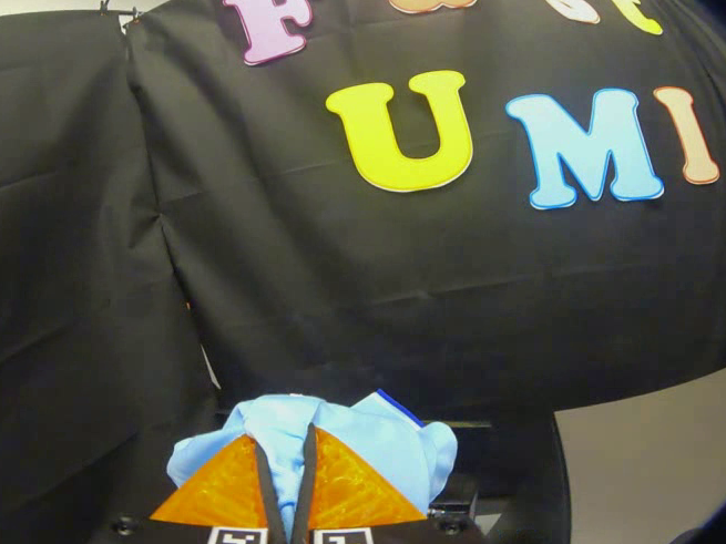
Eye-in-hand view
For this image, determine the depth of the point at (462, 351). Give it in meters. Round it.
roughly 0.91 meters
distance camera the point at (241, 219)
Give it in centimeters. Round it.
roughly 84 centimeters
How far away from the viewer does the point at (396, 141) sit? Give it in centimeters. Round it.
roughly 81 centimeters
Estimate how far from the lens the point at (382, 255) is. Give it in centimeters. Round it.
roughly 88 centimeters
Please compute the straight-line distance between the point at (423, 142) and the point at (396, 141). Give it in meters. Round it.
roughly 0.07 meters
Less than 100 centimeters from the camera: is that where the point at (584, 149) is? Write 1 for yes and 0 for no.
1
